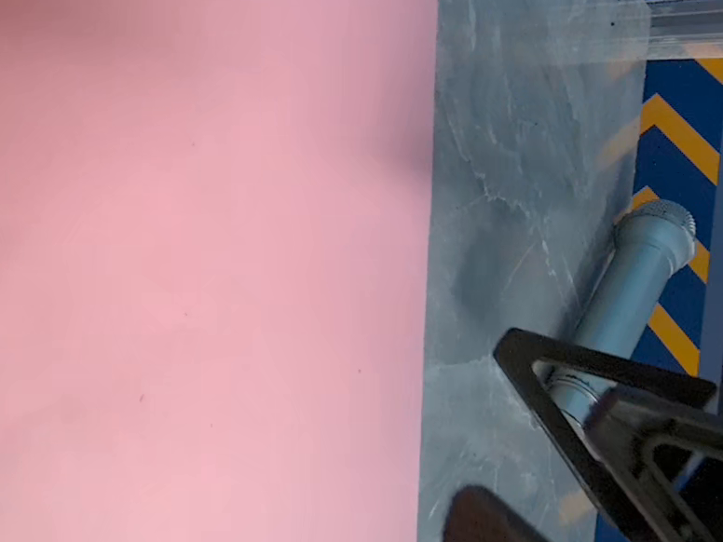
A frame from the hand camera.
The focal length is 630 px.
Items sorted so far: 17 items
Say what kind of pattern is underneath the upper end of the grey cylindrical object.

A blue and yellow zigzag pattern

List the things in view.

A pink surface, a grey marbled surface, a grey microphone-like object, a blue and yellow zigzag pattern and a black gripper.

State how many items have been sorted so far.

17 items

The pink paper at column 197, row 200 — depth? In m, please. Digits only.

0.162

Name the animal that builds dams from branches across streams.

The beaver

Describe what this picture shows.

A black gripper is near a grey microphone-shaped object, beside a grey marbled surface and a large plain pink area.

